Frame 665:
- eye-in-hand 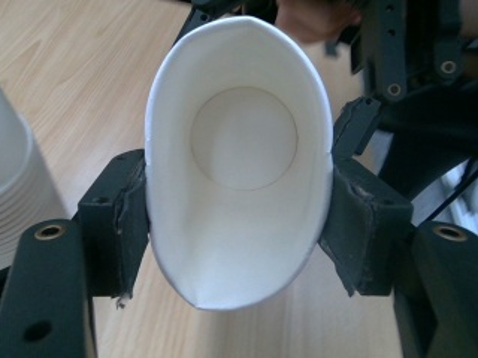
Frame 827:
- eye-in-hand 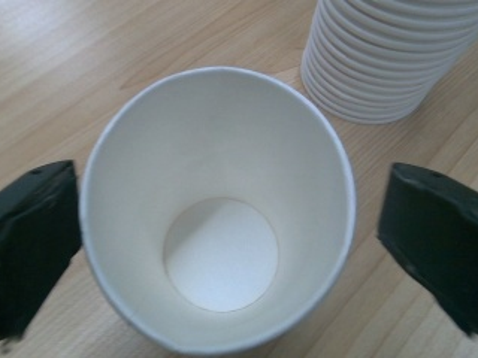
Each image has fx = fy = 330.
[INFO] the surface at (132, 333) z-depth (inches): 5.4
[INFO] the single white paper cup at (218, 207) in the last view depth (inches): 6.4
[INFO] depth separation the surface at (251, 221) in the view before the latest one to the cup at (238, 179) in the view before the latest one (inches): 0.9
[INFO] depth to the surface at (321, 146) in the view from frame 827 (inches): 4.1
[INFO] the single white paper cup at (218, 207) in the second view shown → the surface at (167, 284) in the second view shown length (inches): 1.8
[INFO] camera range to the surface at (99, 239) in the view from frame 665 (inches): 3.0
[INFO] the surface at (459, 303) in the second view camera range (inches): 2.8
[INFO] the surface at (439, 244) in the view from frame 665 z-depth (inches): 2.9
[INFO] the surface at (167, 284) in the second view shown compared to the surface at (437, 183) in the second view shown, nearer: surface at (437, 183) in the second view shown
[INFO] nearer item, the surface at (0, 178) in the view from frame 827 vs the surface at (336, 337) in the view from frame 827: surface at (336, 337) in the view from frame 827
